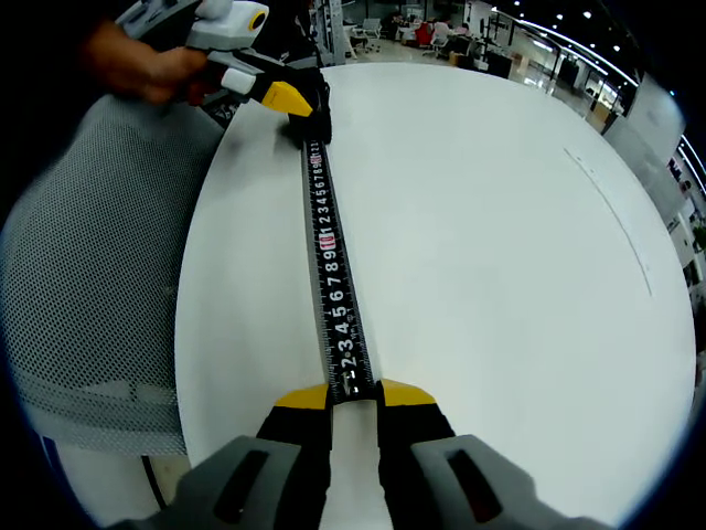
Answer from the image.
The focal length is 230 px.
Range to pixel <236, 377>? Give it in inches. around 5 in
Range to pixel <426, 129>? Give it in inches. around 10 in
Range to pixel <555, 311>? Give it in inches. around 5 in
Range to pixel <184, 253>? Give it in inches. around 7 in
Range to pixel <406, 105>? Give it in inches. around 11 in
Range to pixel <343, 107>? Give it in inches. around 11 in
